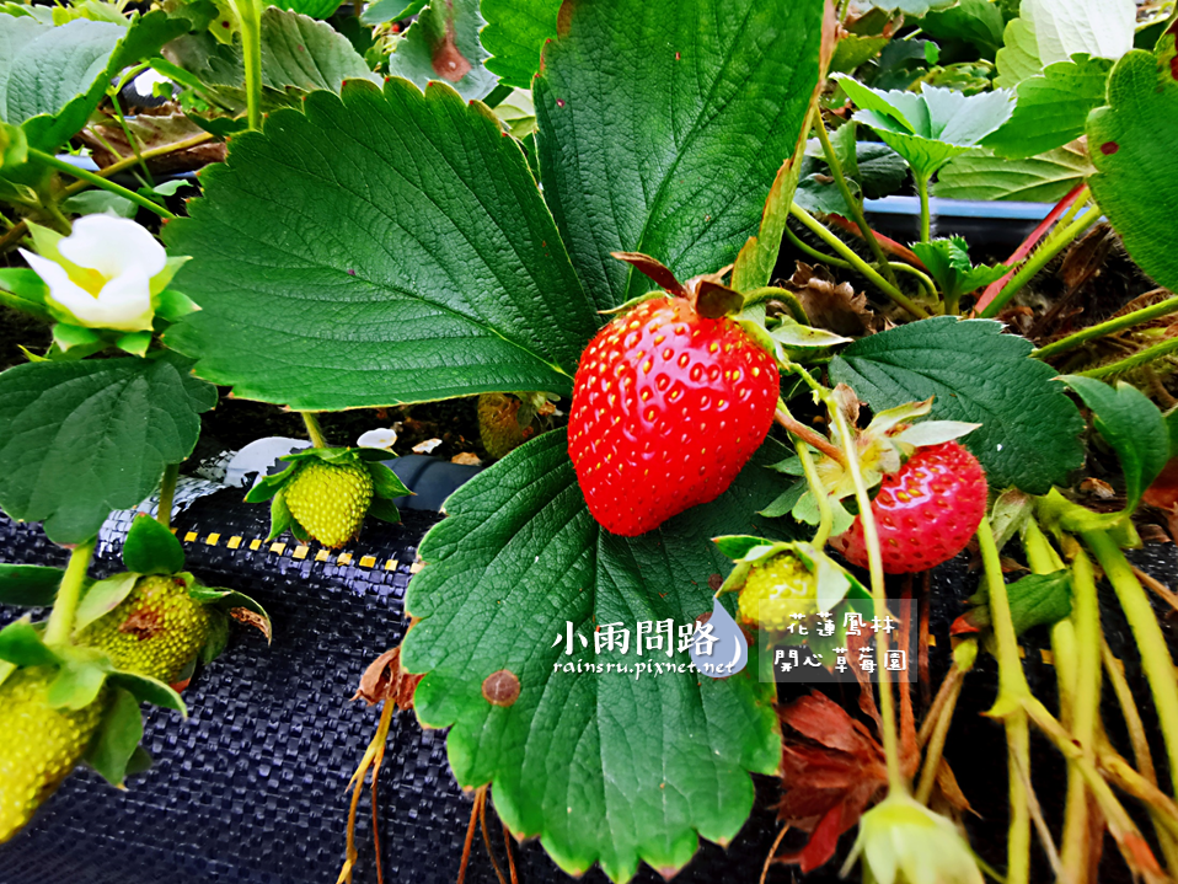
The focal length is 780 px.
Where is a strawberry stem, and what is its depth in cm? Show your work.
Location: (878, 588)
Endpoints: (804, 370), (904, 791)
Span in pixels = √((904 - 804)² + (791 - 370)²) = 433 px
Actual span ≈ 6.0 cm
Distance = focal length × actual span / span in pixels = 780 × 6.0 / 433 = 10.8 cm
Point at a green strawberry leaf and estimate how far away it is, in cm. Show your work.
Location: (378, 260)
Endpoints: (164, 234), (573, 274)
Span in pixels = √((573 - 164)² + (274 - 234)²) = 411 px
Actual span ≈ 7.5 cm
Distance = focal length × actual span / span in pixels = 780 × 7.5 / 411 = 14.2 cm
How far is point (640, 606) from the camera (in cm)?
13.5
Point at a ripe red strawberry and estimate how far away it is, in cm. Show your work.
Location: (667, 413)
Endpoints: (600, 521), (726, 317)
Span in pixels = √((726 - 600)² + (521 - 317)²) = 240 px
Actual span ≈ 3.7 cm
Distance = focal length × actual span / span in pixels = 780 × 3.7 / 240 = 12.0 cm
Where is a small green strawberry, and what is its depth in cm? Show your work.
Location: (330, 493)
Endpoints: (247, 502), (401, 483)
Span in pixels = √((401 - 247)² + (502 - 483)²) = 155 px
Actual span ≈ 3.1 cm
Distance = focal length × actual span / span in pixels = 780 × 3.1 / 155 = 15.6 cm
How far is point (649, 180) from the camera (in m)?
0.144
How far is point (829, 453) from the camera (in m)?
0.123
